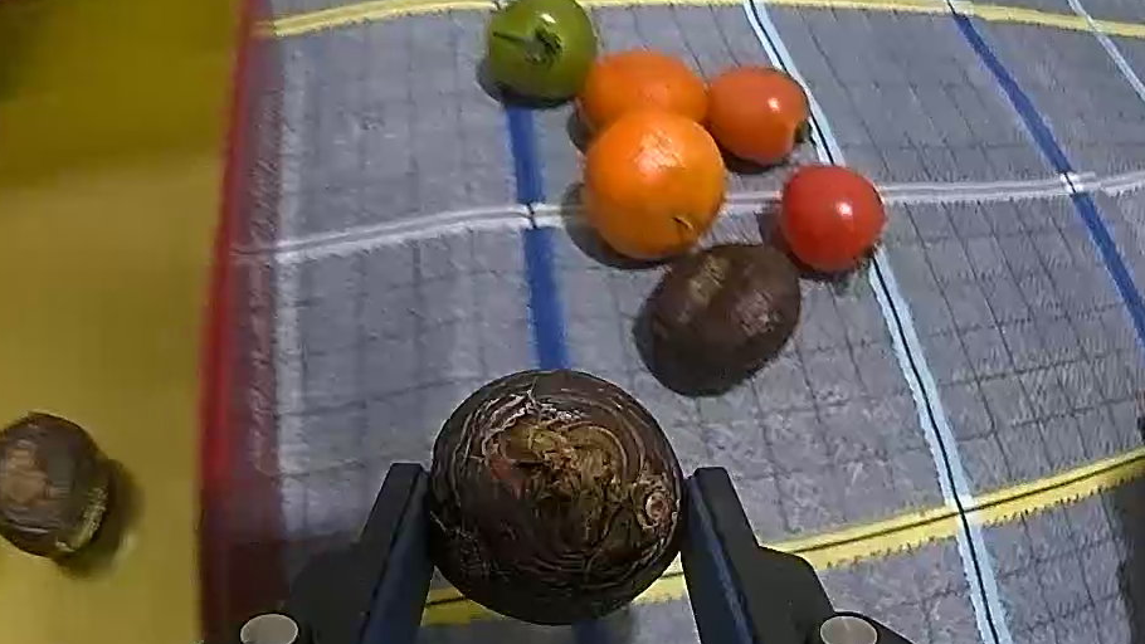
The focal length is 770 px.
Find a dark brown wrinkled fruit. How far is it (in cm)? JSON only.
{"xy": [555, 493], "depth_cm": 10.3}
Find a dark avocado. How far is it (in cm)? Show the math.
Location: (722, 311)
Edge pixels: (644, 319), (798, 319)
Apparent size = 798 - 644 = 154 px
Real size: about 3.9 cm
Depth = focal length * real size / apparent size = 770 * 3.9 / 154 = 19.5 cm
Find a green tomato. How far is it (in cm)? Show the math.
Location: (542, 40)
Edge pixels: (483, 48), (598, 48)
Apparent size = 598 - 483 = 115 px
Real size: about 3.7 cm
Depth = focal length * real size / apparent size = 770 * 3.7 / 115 = 24.8 cm
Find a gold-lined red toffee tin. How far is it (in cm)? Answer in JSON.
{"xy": [49, 138], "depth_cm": 24.2}
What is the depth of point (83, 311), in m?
0.204
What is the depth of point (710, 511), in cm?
10.0
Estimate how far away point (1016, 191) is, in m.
0.247
